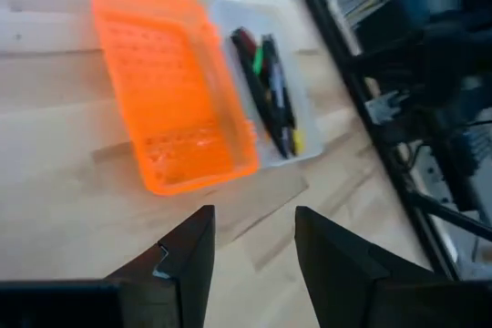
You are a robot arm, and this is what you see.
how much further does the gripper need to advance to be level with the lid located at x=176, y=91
~26.1 centimetres.
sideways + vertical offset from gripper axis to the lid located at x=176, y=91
Left by 7.3 centimetres and up by 2.0 centimetres.
